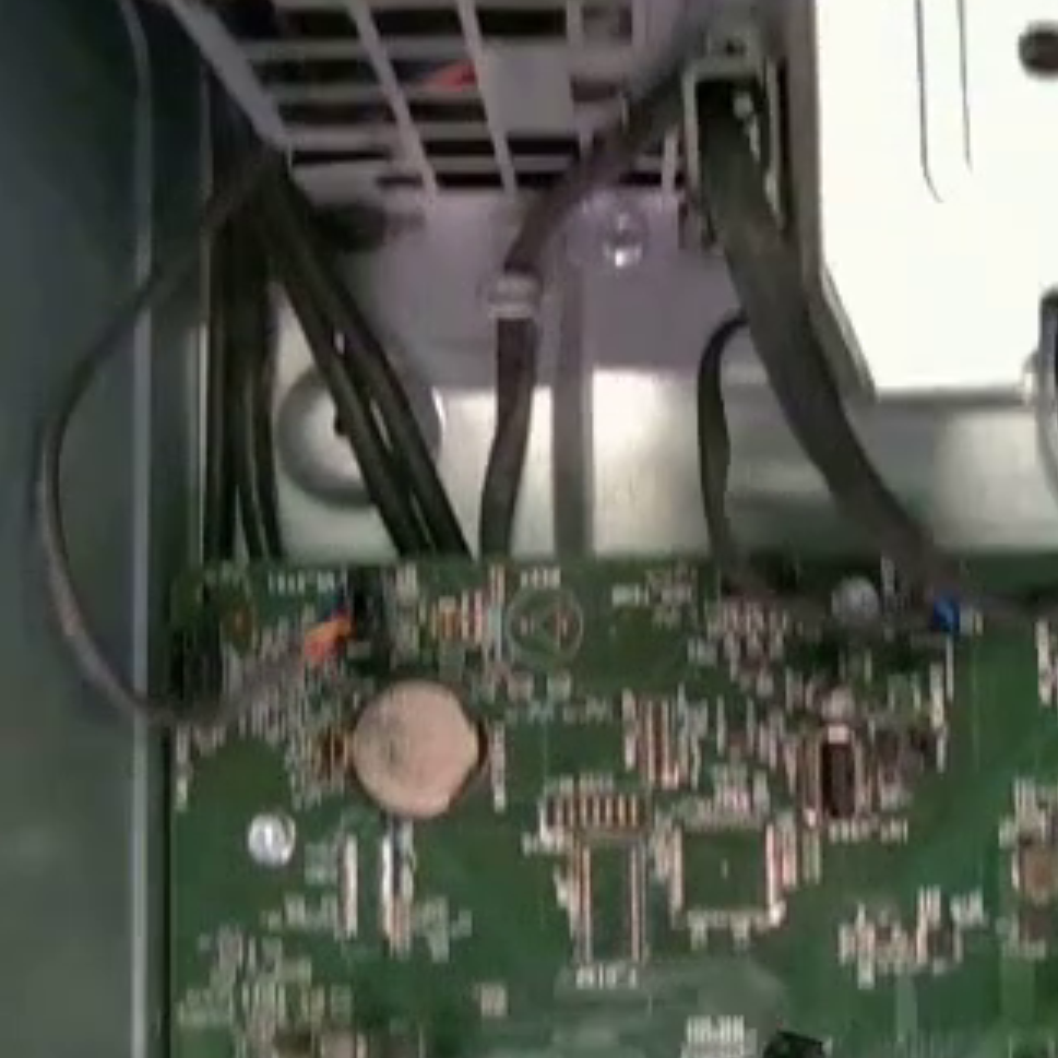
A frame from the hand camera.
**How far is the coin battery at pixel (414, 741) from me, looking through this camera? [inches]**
Roughly 8.0 inches

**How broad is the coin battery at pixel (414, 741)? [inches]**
Roughly 0.8 inches

